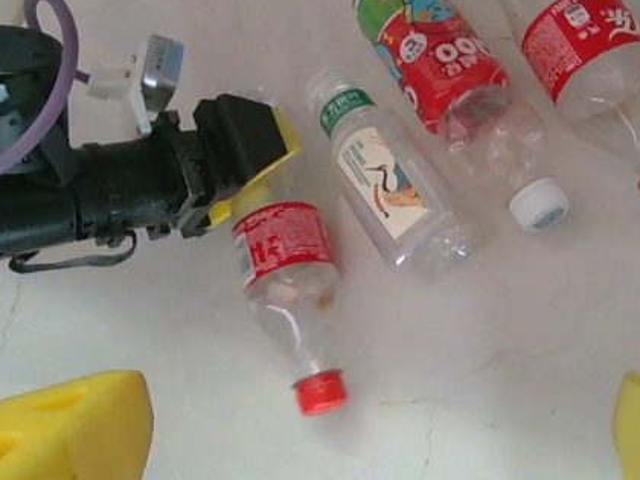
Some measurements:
With y measured upward from the image's bottom edge, which of the white-labelled bottle located at (387,182) or the red-labelled bottle located at (284,256) comes first when sorting by y ascending?
the red-labelled bottle
If the photo were cut vertically halfway between the red-labelled bottle located at (284,256) and the white-labelled bottle located at (387,182), would the red-labelled bottle located at (284,256) be on the left or right piece?
left
Does the white-labelled bottle located at (387,182) sit sideways between the red-labelled bottle located at (284,256) and the image's left edge?
no
Using top-left origin pixel coordinates, which of the red-labelled bottle located at (284,256) or the white-labelled bottle located at (387,182) has the minimum vertical coordinate?
the white-labelled bottle
